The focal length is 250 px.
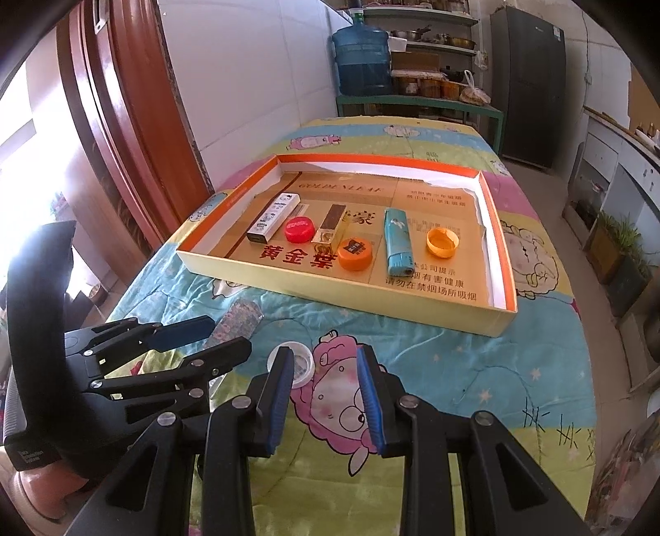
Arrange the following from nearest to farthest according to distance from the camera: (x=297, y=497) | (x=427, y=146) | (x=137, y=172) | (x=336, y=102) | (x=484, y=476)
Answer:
(x=484, y=476)
(x=297, y=497)
(x=137, y=172)
(x=427, y=146)
(x=336, y=102)

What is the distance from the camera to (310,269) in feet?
0.728

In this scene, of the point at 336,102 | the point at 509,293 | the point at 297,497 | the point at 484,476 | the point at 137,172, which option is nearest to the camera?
the point at 484,476

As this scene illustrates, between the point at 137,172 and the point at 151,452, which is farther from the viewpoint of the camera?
the point at 137,172

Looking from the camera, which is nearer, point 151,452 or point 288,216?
point 151,452

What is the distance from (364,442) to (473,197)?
296mm

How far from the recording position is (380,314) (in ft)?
0.598

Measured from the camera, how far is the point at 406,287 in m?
0.197

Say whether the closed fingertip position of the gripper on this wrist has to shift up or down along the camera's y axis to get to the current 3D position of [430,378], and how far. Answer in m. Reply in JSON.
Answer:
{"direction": "down", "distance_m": 0.022}

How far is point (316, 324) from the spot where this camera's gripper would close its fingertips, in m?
0.057

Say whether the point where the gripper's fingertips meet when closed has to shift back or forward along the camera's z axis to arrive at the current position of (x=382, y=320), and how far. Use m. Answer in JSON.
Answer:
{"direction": "forward", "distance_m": 0.051}

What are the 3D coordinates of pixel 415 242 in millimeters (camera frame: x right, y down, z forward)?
(83, -43, 227)

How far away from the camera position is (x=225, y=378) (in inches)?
6.47

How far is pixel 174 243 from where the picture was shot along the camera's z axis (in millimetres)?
288

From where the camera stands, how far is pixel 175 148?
0.929 feet

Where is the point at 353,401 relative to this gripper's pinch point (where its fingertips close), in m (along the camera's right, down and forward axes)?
(0.015, 0.034, 0.017)

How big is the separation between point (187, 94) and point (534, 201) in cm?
178.6

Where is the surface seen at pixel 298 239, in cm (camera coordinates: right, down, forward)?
(-2.9, -4.7, 24.4)

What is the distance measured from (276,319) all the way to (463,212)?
231 mm

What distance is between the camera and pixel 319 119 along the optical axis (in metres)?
0.645

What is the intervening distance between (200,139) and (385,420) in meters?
0.439

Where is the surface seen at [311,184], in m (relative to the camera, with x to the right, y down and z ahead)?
(-0.022, -0.144, 0.329)

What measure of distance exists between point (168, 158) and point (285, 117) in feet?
1.338

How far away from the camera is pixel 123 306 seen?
8.98 inches

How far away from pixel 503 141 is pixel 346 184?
6.937ft

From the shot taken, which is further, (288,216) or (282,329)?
(288,216)

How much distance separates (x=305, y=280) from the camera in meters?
0.181
